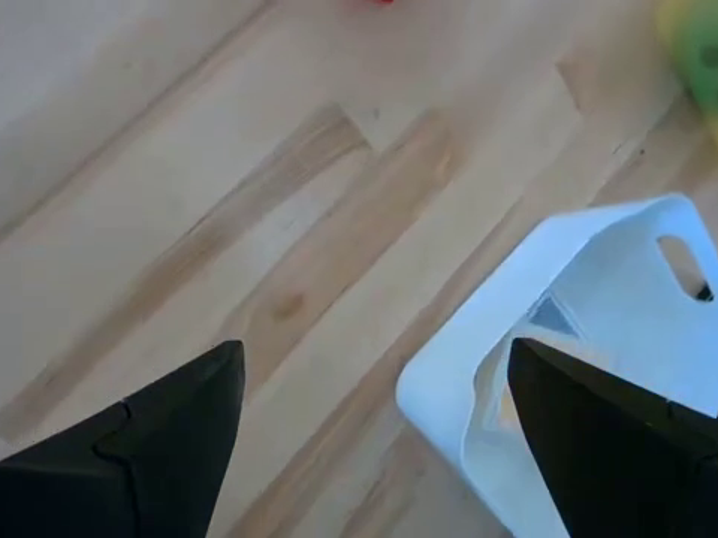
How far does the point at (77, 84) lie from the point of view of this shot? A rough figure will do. Around 9 inches
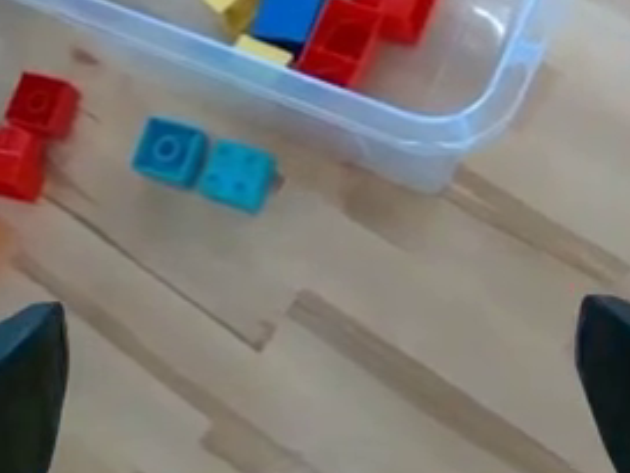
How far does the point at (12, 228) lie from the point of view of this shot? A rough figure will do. Around 17 inches
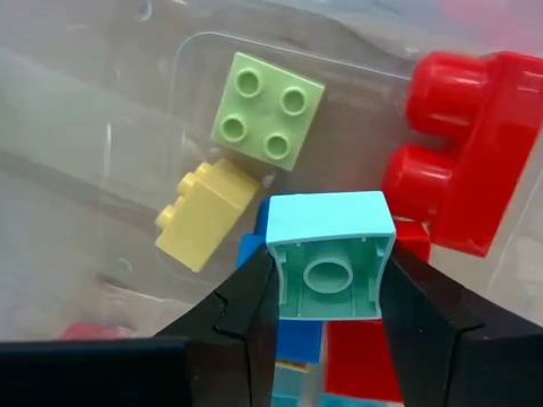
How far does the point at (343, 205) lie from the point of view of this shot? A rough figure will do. Around 4 inches
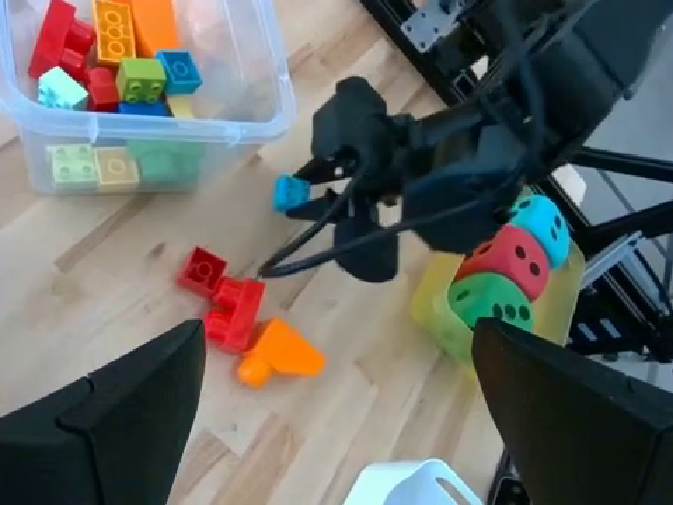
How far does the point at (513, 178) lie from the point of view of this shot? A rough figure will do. Around 11 inches
